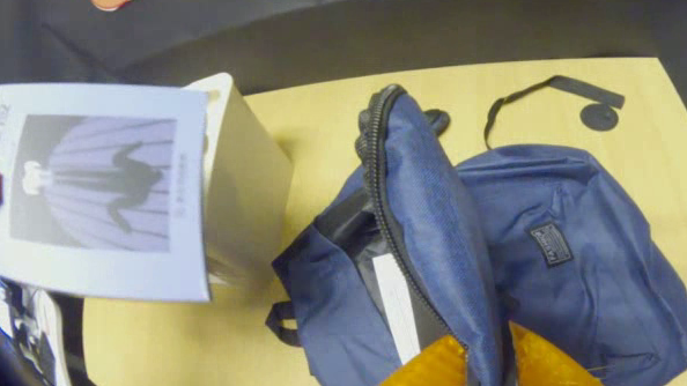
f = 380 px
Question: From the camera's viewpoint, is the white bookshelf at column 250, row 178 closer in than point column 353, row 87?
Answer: Yep

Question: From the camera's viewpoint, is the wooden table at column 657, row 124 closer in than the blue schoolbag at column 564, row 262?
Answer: Nope

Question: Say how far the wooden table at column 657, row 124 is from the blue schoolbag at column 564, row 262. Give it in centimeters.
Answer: About 30.3 cm

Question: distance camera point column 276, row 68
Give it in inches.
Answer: About 27.7 in

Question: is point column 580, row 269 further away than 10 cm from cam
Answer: Yep

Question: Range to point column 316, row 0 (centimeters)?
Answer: About 52.1 cm

